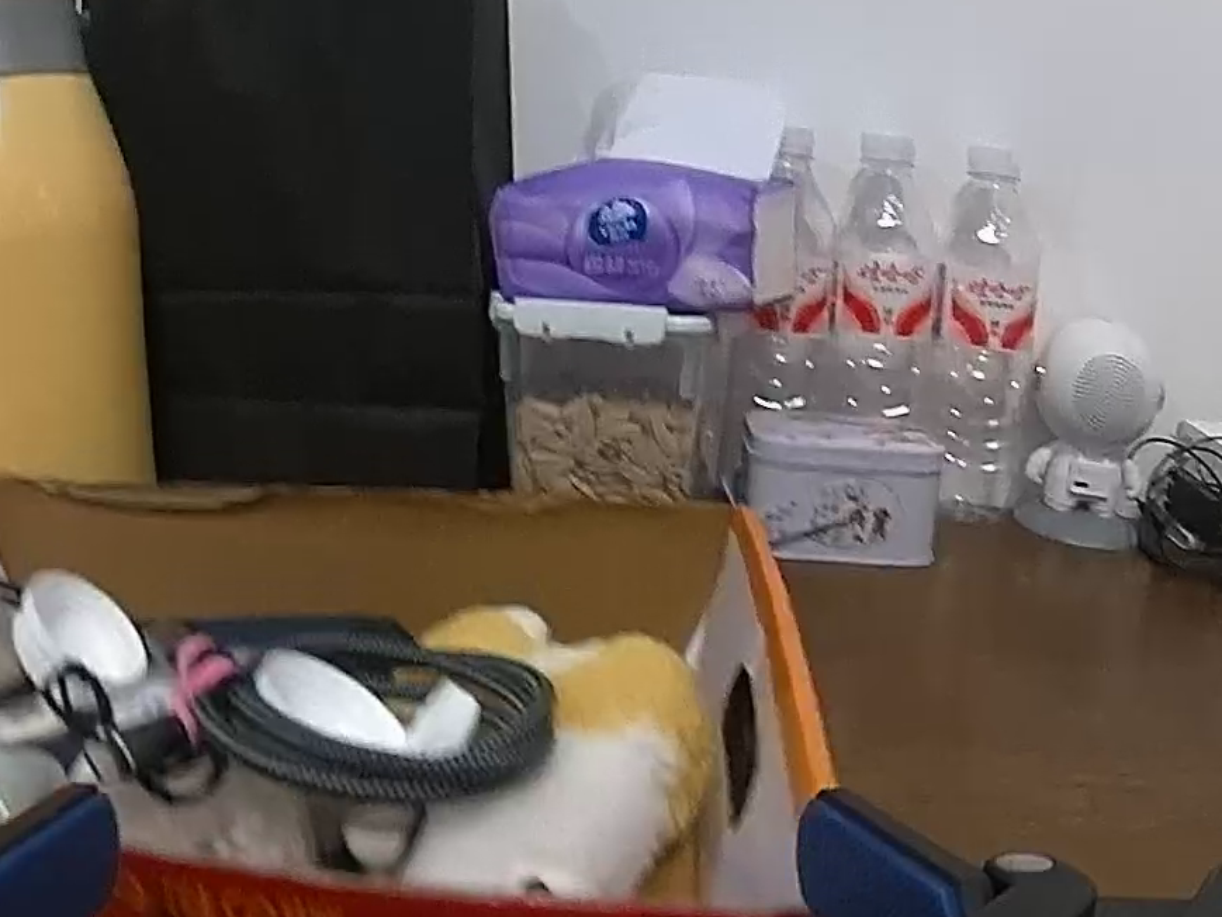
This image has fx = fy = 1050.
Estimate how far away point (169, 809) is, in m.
0.229
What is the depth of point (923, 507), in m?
0.504
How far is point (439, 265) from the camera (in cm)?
53.8
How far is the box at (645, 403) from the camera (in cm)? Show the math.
True size ≈ 11.4 cm
Edges: (505, 392), (723, 410)
Apparent size = √((723 - 505)² + (410 - 392)²) = 219 px
Depth = focal length · true size / apparent size = 1050 · 11.4 / 219 = 54.7 cm
